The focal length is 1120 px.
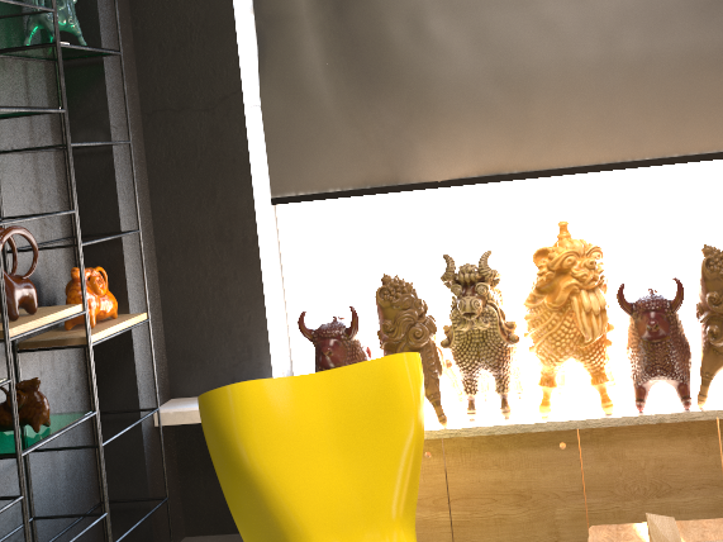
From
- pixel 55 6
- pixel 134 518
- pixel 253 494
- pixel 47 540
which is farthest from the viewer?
pixel 134 518

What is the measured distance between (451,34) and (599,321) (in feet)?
4.35

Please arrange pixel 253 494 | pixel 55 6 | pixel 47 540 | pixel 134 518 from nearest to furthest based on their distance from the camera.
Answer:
pixel 253 494 → pixel 55 6 → pixel 47 540 → pixel 134 518

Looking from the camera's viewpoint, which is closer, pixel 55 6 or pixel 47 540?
pixel 55 6

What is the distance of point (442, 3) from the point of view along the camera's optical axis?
4262 millimetres

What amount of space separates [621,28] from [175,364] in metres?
2.23

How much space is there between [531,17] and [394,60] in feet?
1.83

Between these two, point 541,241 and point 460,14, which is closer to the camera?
point 460,14

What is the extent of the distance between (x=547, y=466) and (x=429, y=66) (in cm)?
156

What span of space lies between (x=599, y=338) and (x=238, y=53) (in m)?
1.85

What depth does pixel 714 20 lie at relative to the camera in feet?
13.3

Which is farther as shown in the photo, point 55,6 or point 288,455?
point 55,6

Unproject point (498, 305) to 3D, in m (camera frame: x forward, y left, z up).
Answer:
(3.78, -0.46, -0.12)

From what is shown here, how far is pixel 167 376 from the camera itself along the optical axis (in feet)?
15.4

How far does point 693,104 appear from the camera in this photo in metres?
4.12

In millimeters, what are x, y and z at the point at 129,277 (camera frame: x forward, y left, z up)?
(4400, 883, -20)

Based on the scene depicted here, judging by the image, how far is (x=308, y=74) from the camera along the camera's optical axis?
4411 millimetres

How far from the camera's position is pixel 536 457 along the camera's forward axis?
380cm

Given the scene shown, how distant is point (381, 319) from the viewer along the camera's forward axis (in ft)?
12.5

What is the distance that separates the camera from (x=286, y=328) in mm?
4836

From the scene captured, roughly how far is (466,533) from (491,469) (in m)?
0.24

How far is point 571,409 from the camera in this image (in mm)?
3857

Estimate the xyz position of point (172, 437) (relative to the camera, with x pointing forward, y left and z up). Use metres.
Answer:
(4.71, 0.76, -0.66)
